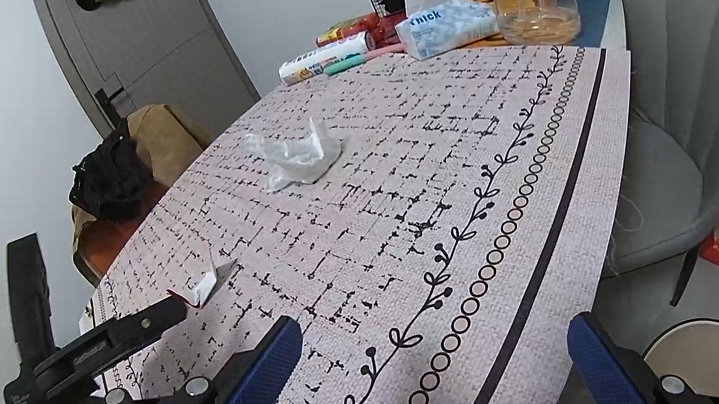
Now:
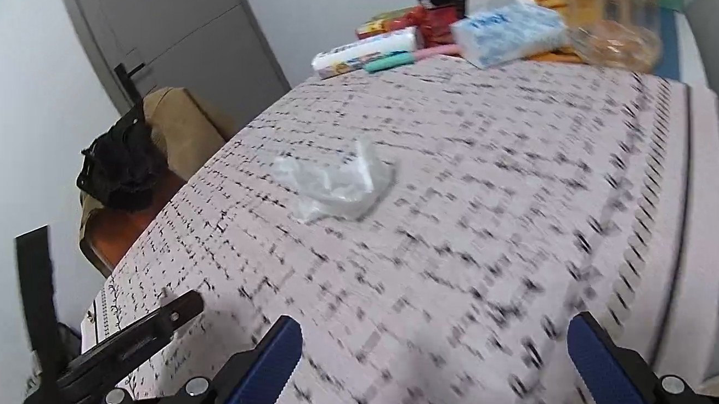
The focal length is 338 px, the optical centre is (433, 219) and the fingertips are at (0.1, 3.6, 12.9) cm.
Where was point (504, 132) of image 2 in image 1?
[433, 104]
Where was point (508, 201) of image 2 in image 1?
[428, 151]
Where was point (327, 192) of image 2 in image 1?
[287, 158]
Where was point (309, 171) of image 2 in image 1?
[273, 144]
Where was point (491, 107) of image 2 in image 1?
[425, 88]
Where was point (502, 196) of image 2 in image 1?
[424, 149]
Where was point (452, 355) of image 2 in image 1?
[379, 261]
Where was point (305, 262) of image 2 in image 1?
[271, 220]
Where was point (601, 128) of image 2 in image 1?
[515, 91]
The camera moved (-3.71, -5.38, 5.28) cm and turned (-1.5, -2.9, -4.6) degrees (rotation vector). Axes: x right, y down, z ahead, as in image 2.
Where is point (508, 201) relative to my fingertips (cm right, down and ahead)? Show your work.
Same point in image 1: (428, 151)
Lens distortion: small
Corrected for the turn = (428, 151) rotated by (1.5, 2.9, 4.6) degrees = (451, 142)
Shift in y = 142 - 201 = -59 px
Pixels from centre = 142 - 219 = -77 px
Depth = (focal length * move down - pixels from centre * move ahead) / shift = (338 * (-5.38) - (-77) * 5.28) / (-59) = (-1818.44 - (-406.56)) / (-59) = -1411.88 / (-59) = 23.9 cm
Right of the camera = (x - centre x) * depth / focal length = (508 - 433) * 23.9 / 338 = 5.3 cm
Down from the camera = (y - centre y) * depth / focal length = (201 - 219) * 23.9 / 338 = -1.3 cm
From the fingertips = (right, down, depth) - fingertips = (5.3, -1.3, 23.9) - (0.1, 3.6, 12.9) = (5.2, -4.9, 11.0) cm
Would closing now pinch that exact spot? no
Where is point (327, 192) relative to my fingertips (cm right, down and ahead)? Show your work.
Same point in image 1: (287, 158)
Lens distortion: too large to triangulate
Depth: about 24.1 cm
Right of the camera: about -7.8 cm
Down from the camera: about -2.1 cm
From the fingertips = (right, down, depth) - fingertips = (-7.8, -2.1, 24.1) - (0.1, 3.6, 12.9) = (-7.9, -5.7, 11.2) cm
Would closing now pinch that exact spot? no
